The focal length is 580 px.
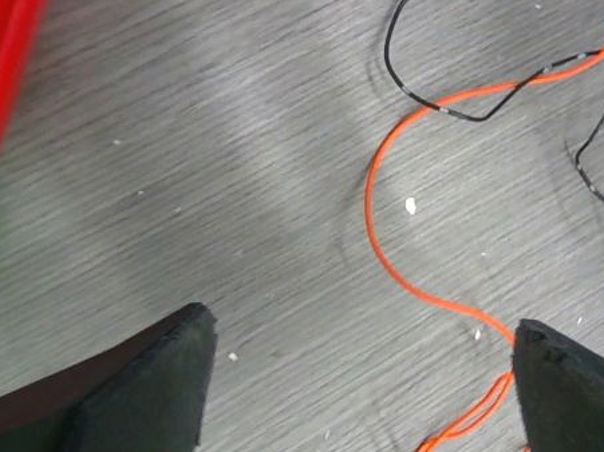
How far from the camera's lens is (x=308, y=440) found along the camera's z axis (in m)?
0.21

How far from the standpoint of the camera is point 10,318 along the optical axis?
18.2 centimetres

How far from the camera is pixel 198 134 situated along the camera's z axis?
0.596 feet

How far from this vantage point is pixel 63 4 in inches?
6.55

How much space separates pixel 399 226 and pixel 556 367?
109 millimetres

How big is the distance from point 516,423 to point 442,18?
16.8 centimetres

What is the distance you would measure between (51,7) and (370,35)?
0.09 meters

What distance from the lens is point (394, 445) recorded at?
22.5 cm

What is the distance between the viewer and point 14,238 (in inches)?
6.97

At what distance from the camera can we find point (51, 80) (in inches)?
6.69

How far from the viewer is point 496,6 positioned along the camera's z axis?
19.3cm

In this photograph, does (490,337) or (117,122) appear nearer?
(117,122)

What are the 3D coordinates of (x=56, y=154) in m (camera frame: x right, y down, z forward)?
(-0.069, -0.020, 0.174)

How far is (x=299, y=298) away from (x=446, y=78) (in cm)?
9.1

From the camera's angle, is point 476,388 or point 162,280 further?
point 476,388

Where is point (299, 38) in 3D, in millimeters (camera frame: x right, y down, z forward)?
(0, -57, 182)

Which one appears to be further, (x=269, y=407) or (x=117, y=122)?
(x=269, y=407)

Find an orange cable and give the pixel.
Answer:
(368,203)
